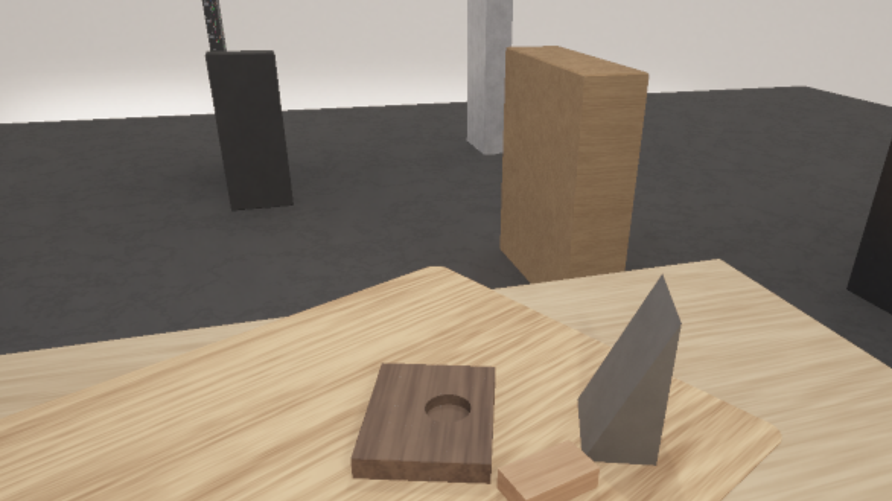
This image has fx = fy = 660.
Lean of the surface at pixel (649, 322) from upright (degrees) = 24
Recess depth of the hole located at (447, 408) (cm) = 0.8
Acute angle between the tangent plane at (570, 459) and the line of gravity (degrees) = 90
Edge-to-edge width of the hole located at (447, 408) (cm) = 3.1
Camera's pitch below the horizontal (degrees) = 23
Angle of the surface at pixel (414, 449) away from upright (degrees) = 90
